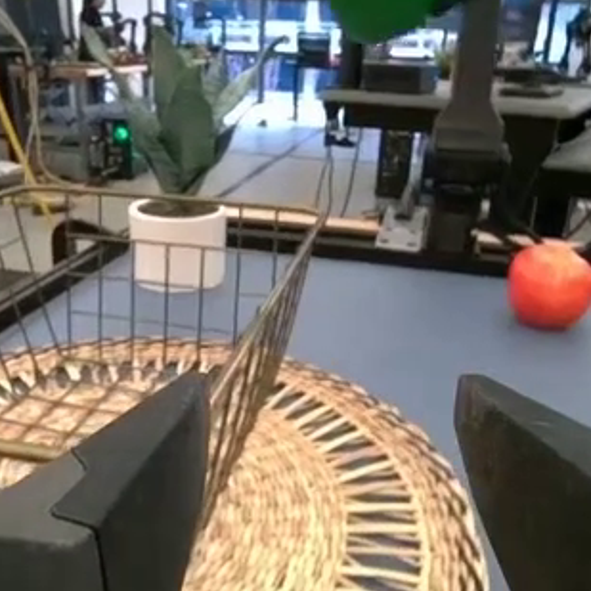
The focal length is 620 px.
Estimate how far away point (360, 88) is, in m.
1.191
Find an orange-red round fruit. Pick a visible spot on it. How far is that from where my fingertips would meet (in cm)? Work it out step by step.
Where the fingertips would meet: pixel (332, 411), depth ≈ 11.0 cm
Orange-red round fruit: pixel (551, 276), depth ≈ 52.3 cm
Ahead = object depth - fingertip depth = 52.3 - 11.0 = 41.3 cm
Right of the fingertips ≈ 22.5 cm
Down from the fingertips ≈ -4.2 cm
Total distance = √(ahead² + right² + down²) = √(41.3² + 22.5² + (-4.2)²) = 47.2 cm
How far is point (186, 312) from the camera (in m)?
0.557
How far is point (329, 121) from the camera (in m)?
1.209
